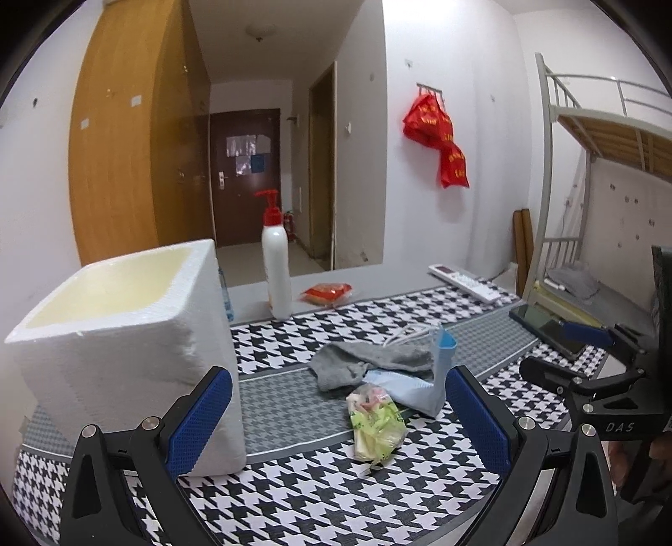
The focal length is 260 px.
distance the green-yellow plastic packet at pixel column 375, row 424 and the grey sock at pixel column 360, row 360 Roughly 10.1 cm.
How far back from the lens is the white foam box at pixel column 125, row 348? Approximately 9.9 cm.
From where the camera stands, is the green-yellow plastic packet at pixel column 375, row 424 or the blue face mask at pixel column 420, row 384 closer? Going with the green-yellow plastic packet.
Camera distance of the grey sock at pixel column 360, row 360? The depth is 29.7 cm.
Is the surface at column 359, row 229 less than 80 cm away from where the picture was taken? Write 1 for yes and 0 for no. 0
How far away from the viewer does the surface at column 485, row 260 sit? Roughly 189.3 cm from the viewpoint.
